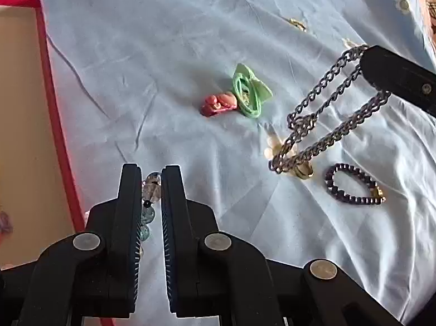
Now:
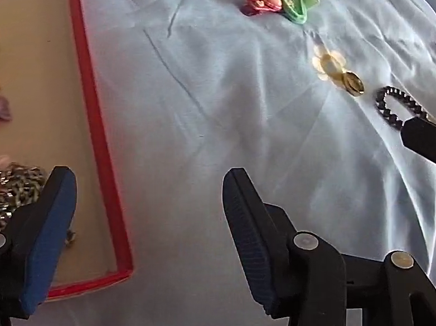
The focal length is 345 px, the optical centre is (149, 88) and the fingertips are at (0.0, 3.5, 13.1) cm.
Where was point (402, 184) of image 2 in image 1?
[346, 254]
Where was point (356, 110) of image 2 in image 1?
[304, 193]
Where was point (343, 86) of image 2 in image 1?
[293, 172]
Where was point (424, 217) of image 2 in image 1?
[369, 279]
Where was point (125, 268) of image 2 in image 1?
out of view
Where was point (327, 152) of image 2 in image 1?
[274, 237]
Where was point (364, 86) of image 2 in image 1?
[313, 168]
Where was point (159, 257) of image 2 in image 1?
out of view
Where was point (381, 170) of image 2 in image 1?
[325, 246]
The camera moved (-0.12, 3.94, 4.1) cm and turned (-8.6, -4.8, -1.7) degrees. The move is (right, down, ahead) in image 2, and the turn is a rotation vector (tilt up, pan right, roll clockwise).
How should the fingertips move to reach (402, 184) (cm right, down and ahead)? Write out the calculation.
Same point in image 1: (346, 254)
Lens distortion: too large to triangulate
Depth by eye ~ 18.6 cm
Right of the camera ~ 17.7 cm
Down from the camera ~ 6.7 cm
From the fingertips = (right, down, depth) - fingertips = (17.7, 6.7, 18.6) - (0.0, 3.5, 13.1) = (17.7, 3.2, 5.5) cm
Would the fingertips close on that exact spot? no
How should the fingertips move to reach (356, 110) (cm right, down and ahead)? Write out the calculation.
Same point in image 1: (304, 193)
Lens distortion: too large to triangulate
Depth by eye ~ 22.7 cm
Right of the camera ~ 15.7 cm
Down from the camera ~ 1.7 cm
From the fingertips = (right, down, depth) - fingertips = (15.7, 1.7, 22.7) - (0.0, 3.5, 13.1) = (15.7, -1.8, 9.6) cm
Would the fingertips close on that exact spot? no
